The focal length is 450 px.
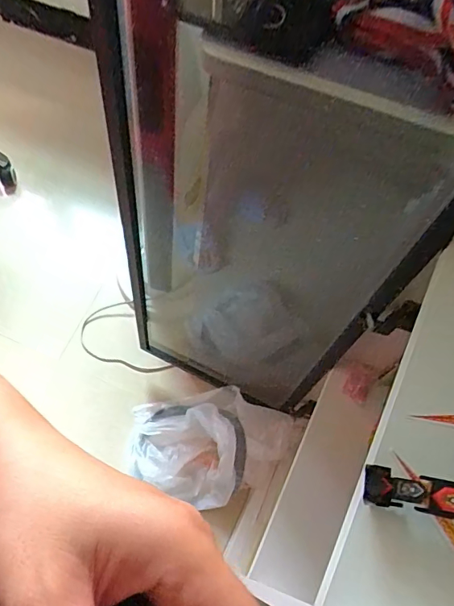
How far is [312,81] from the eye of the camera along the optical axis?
463 millimetres

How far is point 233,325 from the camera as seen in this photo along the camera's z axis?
1133mm

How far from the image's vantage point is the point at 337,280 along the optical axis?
1.16 meters

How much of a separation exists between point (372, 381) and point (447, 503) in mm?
406

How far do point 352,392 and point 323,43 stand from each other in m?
0.46

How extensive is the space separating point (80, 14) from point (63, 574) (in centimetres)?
149.1

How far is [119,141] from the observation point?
55.7 cm

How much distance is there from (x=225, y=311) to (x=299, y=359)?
0.21 metres

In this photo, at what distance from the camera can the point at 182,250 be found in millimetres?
1267

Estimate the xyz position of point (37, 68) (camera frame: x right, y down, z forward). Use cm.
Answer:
(-56.0, -64.6, 142.0)

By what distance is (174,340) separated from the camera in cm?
112.9

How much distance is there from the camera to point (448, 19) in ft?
1.42

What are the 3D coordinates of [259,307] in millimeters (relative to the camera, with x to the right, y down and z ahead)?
(69, 28, 1141)

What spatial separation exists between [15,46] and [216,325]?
1.02 meters

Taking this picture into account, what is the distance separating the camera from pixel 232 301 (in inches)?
45.55

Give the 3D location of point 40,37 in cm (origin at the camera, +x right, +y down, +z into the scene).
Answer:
(-54.7, -72.5, 142.6)

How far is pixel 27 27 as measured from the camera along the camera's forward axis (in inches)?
57.53
